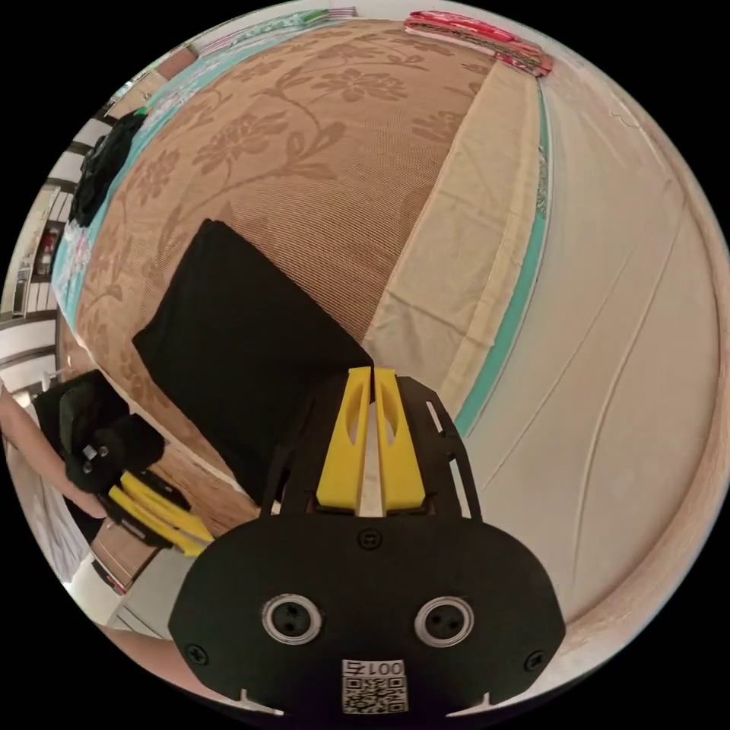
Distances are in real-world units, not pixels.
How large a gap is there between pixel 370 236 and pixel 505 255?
15.7 centimetres

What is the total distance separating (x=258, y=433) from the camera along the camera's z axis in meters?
0.237

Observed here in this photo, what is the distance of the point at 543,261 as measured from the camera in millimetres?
190

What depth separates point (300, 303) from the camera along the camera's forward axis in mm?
217

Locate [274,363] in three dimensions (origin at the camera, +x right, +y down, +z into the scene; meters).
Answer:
(-0.102, -0.010, 0.226)

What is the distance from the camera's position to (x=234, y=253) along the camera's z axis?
0.212 metres

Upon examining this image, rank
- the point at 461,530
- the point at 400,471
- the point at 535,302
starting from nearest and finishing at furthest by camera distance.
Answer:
the point at 461,530
the point at 400,471
the point at 535,302

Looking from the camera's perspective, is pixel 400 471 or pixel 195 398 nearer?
pixel 400 471

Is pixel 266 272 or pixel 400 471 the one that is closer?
pixel 400 471

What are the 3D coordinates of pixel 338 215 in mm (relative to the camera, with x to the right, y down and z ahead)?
(-31, -176, 200)

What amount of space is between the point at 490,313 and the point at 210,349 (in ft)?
1.103

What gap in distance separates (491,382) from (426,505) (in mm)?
206

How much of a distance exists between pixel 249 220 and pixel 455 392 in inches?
12.98

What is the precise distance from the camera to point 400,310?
214mm

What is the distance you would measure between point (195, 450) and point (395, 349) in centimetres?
34.7

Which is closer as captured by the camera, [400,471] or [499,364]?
[400,471]

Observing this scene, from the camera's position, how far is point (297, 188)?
7.77 inches

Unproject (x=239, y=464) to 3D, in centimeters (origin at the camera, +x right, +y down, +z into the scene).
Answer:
(-17.8, 12.9, 25.2)

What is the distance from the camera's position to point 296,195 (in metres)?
0.199

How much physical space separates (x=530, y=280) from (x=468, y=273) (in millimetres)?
86

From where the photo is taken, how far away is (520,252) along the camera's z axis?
7.54 inches

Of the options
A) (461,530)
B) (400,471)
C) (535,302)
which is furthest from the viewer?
(535,302)

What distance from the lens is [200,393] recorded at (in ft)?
0.770
